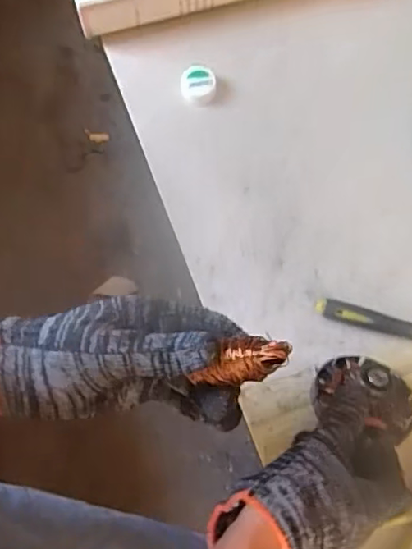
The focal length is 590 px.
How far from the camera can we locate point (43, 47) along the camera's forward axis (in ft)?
3.73

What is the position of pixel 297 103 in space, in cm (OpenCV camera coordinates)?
(8.3, -15.2, 55.7)

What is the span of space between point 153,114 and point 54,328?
0.934 feet

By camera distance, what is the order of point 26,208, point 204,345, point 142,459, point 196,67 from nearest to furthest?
point 204,345 < point 196,67 < point 142,459 < point 26,208

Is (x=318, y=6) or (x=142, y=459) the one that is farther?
(x=142, y=459)

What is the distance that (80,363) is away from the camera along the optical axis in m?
0.32

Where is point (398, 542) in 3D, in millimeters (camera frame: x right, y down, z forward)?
(140, 194, 411)

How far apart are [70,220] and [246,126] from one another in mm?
585

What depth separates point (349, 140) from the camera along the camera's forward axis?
0.54 meters

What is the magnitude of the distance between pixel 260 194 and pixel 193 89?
120mm

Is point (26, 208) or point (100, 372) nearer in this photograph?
point (100, 372)

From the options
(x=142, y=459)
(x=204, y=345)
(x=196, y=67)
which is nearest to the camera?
(x=204, y=345)

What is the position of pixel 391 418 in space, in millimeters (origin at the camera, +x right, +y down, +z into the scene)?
(132, 104, 413)

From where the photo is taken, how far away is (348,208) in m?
0.52

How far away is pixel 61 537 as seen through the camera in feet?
1.44

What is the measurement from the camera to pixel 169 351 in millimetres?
323

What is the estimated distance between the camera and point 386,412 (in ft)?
1.36

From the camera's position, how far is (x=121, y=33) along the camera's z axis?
1.910ft

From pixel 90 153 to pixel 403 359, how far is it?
0.74 meters

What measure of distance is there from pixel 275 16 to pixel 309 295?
0.28 meters

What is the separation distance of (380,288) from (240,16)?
301 millimetres

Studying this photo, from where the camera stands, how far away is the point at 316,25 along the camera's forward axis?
59.4 centimetres

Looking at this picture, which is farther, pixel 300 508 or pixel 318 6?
pixel 318 6
